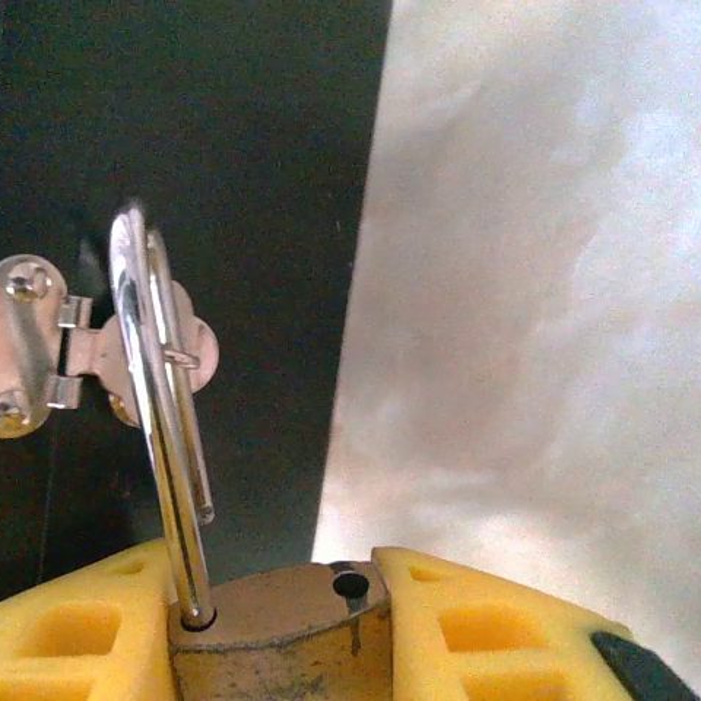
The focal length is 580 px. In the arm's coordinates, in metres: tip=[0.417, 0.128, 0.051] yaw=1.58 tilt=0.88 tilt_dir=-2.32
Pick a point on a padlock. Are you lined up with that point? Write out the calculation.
Padlock: pixel (267, 643)
Spot straight below the gripper: (274, 573)
Gap right in the image ≈ 0.015 m
Gap up in the image ≈ -0.002 m
Image right, in the arm's axes = (cos(yaw), sin(yaw)) = (cos(1.58), sin(1.58)) = (-0.009, 1.000)
Image up, in the arm's axes = (-sin(yaw), cos(yaw)) = (-1.000, -0.009)
Move = gap right · image right + gap up · image up = 0.015 · (-0.009, 1.000) + (-0.002) · (-1.000, -0.009) = (0.002, 0.015) m
New position = tip + move = (0.417, 0.128) + (0.002, 0.015) = (0.419, 0.143) m
Distance to move = √(0.002² + 0.015²) = 0.015 m
Lined up (within 0.02 m)? 0.015 < 0.02, so yes
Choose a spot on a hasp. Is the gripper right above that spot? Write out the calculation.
Hasp: pixel (44, 358)
Spot straight below the gripper: (274, 573)
Gap right in the image ≈ -0.007 m
Gap up in the image ≈ 0.033 m
Image right, in the arm's axes = (cos(yaw), sin(yaw)) = (cos(1.58), sin(1.58)) = (-0.009, 1.000)
Image up, in the arm's axes = (-sin(yaw), cos(yaw)) = (-1.000, -0.009)
Move = gap right · image right + gap up · image up = -0.007 · (-0.009, 1.000) + 0.033 · (-1.000, -0.009) = (-0.033, -0.007) m
New position = tip + move = (0.417, 0.128) + (-0.033, -0.007) = (0.384, 0.121) m
Distance to move = √((-0.033)² + (-0.007)²) = 0.034 m
Lined up (within 0.02 m)? 0.034 ≥ 0.02, so no
